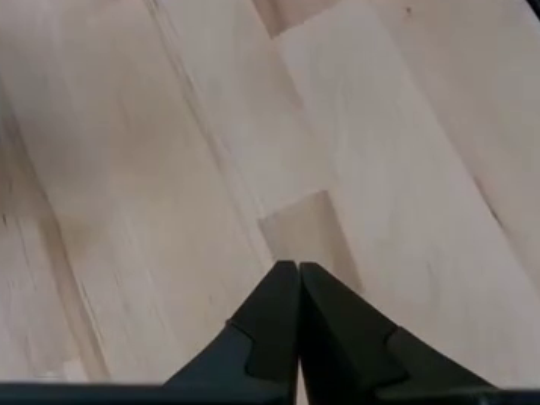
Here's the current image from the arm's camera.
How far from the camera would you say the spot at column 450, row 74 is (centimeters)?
The spot at column 450, row 74 sits about 19.6 cm away.
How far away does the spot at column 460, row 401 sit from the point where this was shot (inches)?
1.6 in or so.
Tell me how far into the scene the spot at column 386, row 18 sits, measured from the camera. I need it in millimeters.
It's 205 mm away.
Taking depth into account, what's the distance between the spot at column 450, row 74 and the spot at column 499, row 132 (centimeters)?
Around 3.0 cm.
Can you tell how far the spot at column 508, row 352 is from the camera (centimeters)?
About 17.6 cm.
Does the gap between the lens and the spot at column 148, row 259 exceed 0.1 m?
Yes
